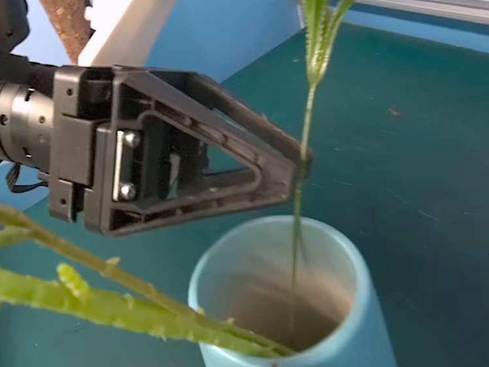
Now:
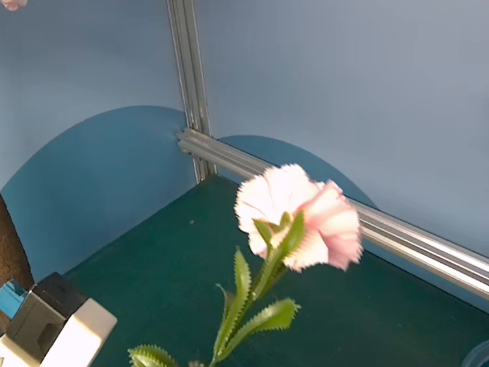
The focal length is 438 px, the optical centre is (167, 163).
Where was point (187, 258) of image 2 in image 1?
[290, 91]
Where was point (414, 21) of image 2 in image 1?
out of view
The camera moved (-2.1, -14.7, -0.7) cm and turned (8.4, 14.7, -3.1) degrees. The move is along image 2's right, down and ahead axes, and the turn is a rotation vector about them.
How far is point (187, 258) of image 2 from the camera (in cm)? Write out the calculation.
Match in image 1: (290, 91)
Lens distortion: small, but non-square pixels can throw off triangulation
Depth ≈ 75.2 cm
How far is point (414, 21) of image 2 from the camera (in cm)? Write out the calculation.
Match in image 1: out of view, so can't triangulate
Depth ≈ 50.5 cm
